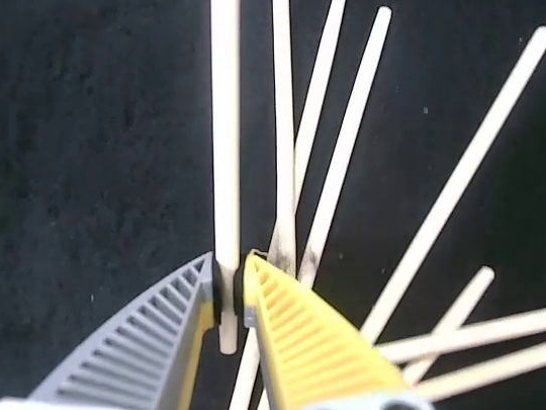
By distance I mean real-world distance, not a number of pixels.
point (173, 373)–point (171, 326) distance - 0.5 inches
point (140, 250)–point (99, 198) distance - 0.9 inches
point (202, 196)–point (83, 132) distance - 1.9 inches
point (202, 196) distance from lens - 6.3 inches
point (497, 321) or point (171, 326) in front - point (171, 326)
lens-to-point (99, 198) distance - 6.2 inches
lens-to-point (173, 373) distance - 3.5 inches
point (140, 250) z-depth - 6.2 inches
